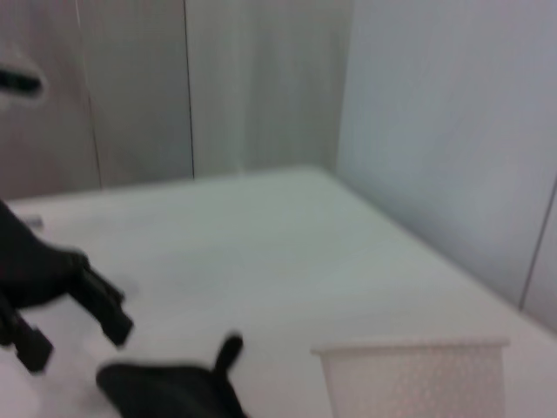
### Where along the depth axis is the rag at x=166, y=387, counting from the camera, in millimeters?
377 mm.

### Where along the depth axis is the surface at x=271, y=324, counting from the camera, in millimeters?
495 mm.

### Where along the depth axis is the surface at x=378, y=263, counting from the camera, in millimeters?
612 mm.

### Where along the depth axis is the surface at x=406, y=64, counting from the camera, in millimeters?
687 mm.

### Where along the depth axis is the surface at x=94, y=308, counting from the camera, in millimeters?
374 mm.

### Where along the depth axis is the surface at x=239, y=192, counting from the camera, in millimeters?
767 mm.

